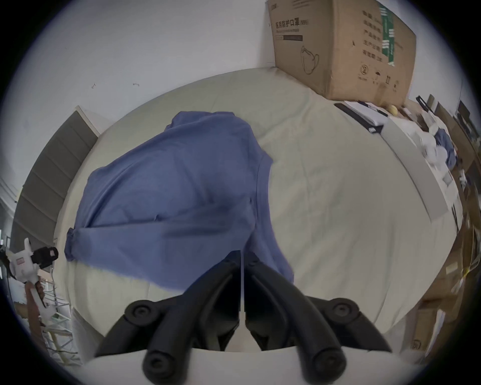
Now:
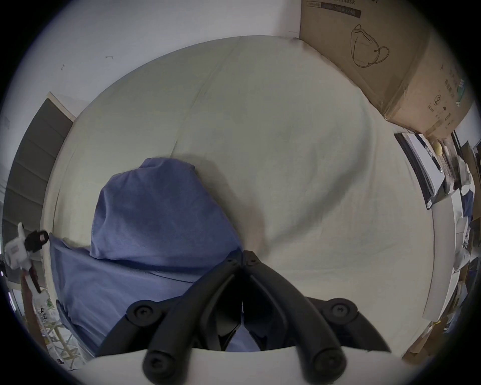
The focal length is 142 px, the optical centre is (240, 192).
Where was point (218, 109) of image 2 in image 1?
[225, 107]
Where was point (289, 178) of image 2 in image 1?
[258, 121]
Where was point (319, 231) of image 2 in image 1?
[274, 133]
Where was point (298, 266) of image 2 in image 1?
[266, 144]
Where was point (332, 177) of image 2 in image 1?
[279, 119]
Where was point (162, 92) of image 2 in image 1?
[191, 105]
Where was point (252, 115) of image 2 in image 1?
[242, 107]
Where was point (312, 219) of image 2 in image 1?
[270, 130]
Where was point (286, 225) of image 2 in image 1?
[258, 133]
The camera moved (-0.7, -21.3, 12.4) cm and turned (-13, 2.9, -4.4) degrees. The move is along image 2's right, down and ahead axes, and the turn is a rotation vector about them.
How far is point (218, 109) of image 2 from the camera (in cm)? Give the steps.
Same point in image 1: (225, 107)
Lens distortion: too large to triangulate
Depth by eye ≈ 18.1 cm
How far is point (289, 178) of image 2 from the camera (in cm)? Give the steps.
Same point in image 1: (258, 121)
Lens distortion: too large to triangulate
Depth by eye ≈ 13.9 cm
